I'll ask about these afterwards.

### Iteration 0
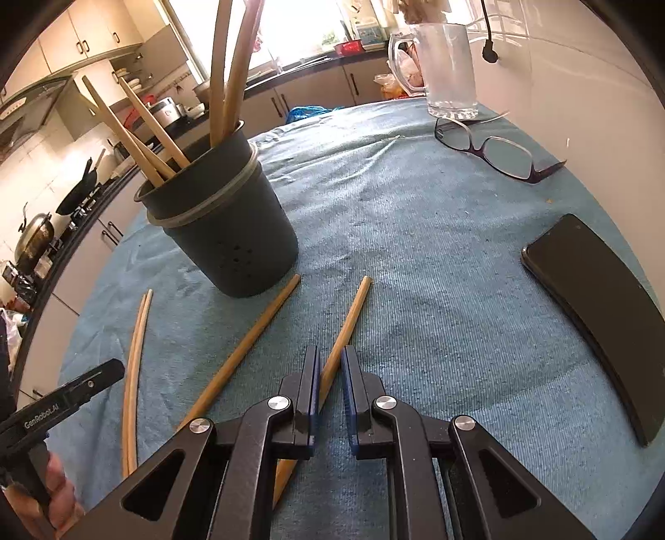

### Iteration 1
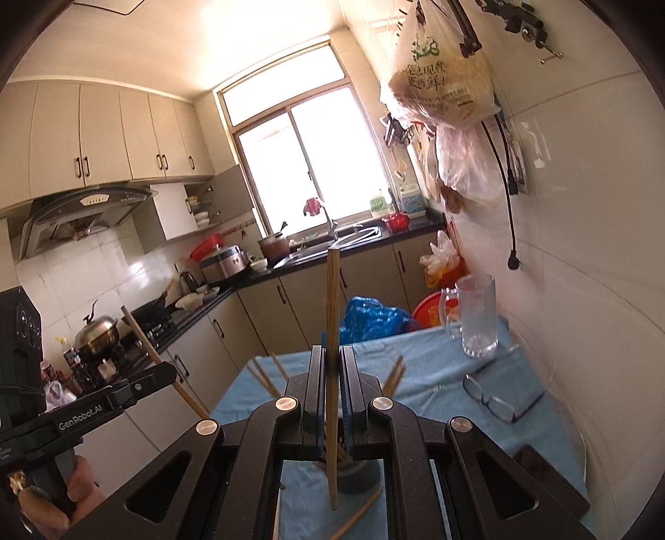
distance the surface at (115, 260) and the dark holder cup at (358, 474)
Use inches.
71.6

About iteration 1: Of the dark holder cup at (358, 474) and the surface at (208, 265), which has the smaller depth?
dark holder cup at (358, 474)

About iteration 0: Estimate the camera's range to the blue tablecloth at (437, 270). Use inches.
5.6

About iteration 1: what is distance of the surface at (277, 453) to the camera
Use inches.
2.6

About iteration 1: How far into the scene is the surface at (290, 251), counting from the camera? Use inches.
82.3

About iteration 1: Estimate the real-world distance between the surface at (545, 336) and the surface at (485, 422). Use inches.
13.5

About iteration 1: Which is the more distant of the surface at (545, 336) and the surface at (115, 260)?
surface at (115, 260)

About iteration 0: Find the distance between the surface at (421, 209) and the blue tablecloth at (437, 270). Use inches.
2.3

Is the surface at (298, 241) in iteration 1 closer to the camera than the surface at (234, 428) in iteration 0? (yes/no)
no

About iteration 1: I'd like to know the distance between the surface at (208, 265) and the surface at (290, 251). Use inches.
27.5

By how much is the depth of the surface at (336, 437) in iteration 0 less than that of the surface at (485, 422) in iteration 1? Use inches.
7.6

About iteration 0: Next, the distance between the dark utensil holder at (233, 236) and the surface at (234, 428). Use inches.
4.1

